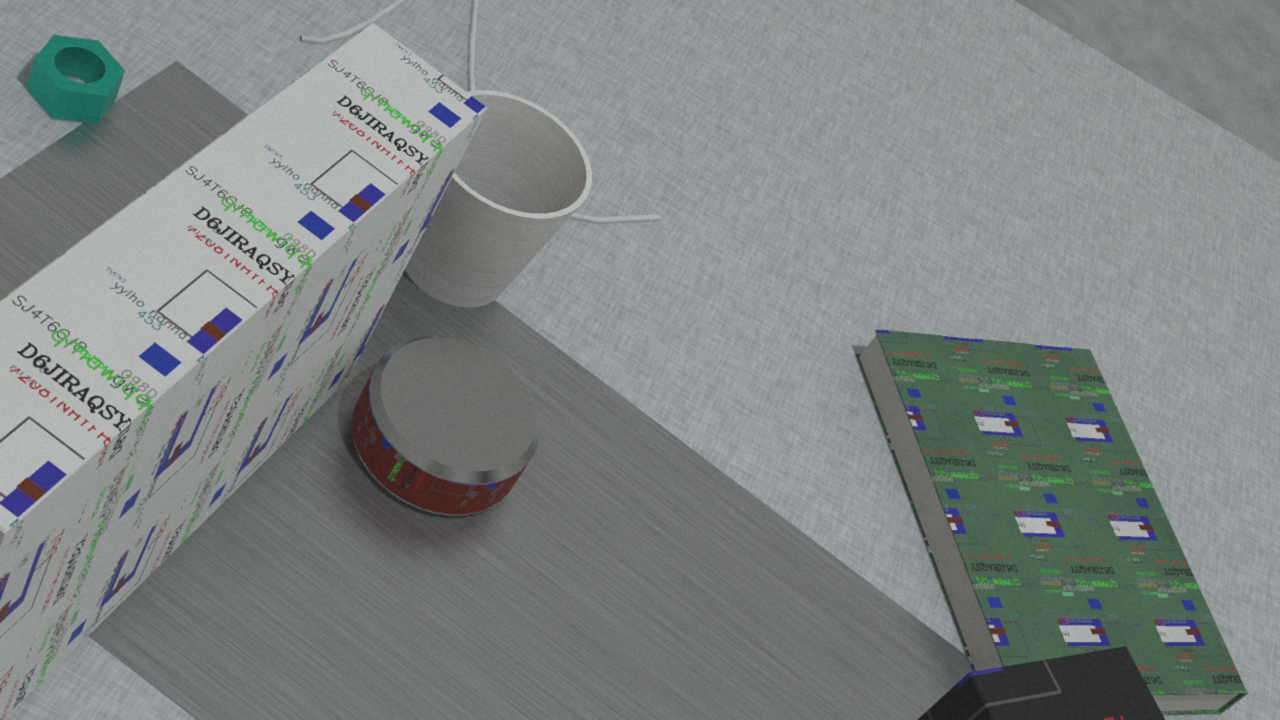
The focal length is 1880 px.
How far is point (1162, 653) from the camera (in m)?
0.995
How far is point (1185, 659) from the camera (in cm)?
100.0
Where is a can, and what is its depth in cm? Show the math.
Location: (445, 425)
Opposite edges: (369, 377), (520, 474)
Size in the image = sqrt((520 - 369)^2 + (474 - 377)^2) = 179 px
Actual size: about 8.3 cm
Depth = focal length * actual size / size in the image = 1880 * 8.3 / 179 = 87.2 cm
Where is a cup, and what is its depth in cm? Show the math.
Location: (509, 175)
Opposite edges: (470, 306), (540, 107)
Size in the image = sqrt((540 - 470)^2 + (306 - 107)^2) = 211 px
Actual size: about 10.7 cm
Depth = focal length * actual size / size in the image = 1880 * 10.7 / 211 = 95.3 cm
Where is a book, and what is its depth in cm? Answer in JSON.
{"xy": [1043, 513], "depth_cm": 102.4}
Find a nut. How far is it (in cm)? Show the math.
Location: (81, 66)
Opposite edges: (31, 67), (118, 90)
Size in the image = sqrt((118 - 31)^2 + (90 - 67)^2) = 90 px
Actual size: about 4.2 cm
Depth = focal length * actual size / size in the image = 1880 * 4.2 / 90 = 87.7 cm
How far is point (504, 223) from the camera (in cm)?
90.6
